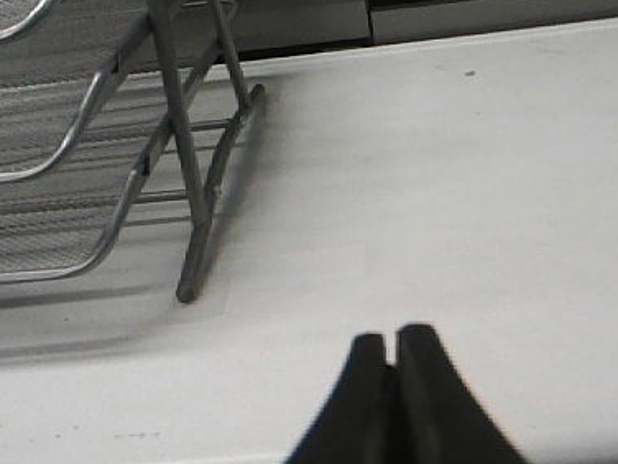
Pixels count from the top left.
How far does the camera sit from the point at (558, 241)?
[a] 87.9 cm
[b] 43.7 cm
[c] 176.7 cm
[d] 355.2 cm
[b]
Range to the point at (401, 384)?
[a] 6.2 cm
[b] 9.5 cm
[b]
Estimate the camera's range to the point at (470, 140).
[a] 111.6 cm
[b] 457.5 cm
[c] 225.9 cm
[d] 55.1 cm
[d]
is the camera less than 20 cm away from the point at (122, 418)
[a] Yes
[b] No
[b]
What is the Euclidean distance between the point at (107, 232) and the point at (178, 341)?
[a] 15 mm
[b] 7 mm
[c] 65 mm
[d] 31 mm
[c]
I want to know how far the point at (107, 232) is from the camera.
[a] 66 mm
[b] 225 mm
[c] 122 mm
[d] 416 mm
[d]
